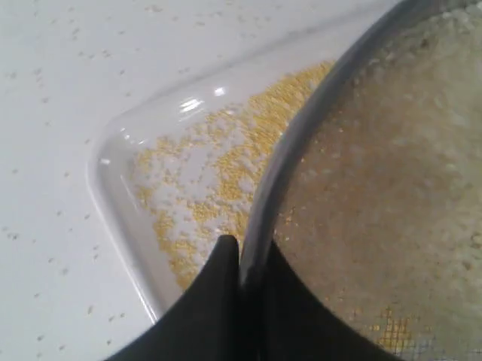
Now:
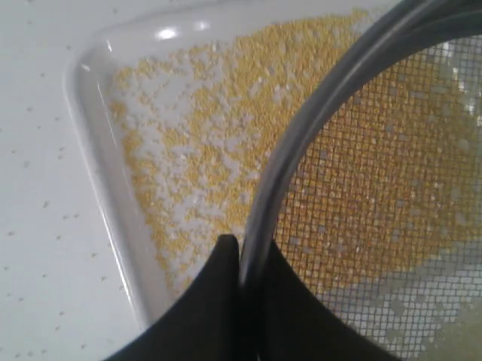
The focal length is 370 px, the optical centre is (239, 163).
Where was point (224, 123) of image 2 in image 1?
[252, 186]
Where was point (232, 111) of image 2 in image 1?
[258, 172]
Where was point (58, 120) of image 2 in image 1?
[86, 217]
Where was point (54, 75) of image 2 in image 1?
[77, 172]
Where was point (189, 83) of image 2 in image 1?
[211, 153]
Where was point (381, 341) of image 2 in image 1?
out of view
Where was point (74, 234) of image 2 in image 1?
[119, 334]
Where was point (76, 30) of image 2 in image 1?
[91, 124]
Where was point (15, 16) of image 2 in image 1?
[31, 122]
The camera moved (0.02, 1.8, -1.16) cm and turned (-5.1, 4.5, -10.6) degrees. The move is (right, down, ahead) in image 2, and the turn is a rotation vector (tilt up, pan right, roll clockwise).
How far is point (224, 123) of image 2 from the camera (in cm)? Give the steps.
In image 1: (252, 186)
Lens distortion: small
With the camera's turn undone = (252, 186) rotated by (5.1, -4.5, 10.6) degrees = (222, 153)
Parallax in y = 153 - 123 = 30 px
Pixels from centre = 153 - 163 = -10 px
Depth = (focal length × move down - pixels from centre × move ahead) / parallax = (370 × 1.8 - (-10) × (-1.16)) / 30 = (666 - 11.6) / 30 = 654.4 / 30 = 21.8 cm
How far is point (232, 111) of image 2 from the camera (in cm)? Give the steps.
In image 1: (258, 172)
Lens distortion: small
With the camera's turn undone = (258, 172) rotated by (5.1, -4.5, 10.6) degrees = (230, 140)
Parallax in y = 140 - 111 = 29 px
Pixels from centre = 140 - 163 = -23 px
Depth = (focal length × move down - pixels from centre × move ahead) / parallax = (370 × 1.8 - (-23) × (-1.16)) / 29 = (666 - 26.68) / 29 = 639.32 / 29 = 22.0 cm
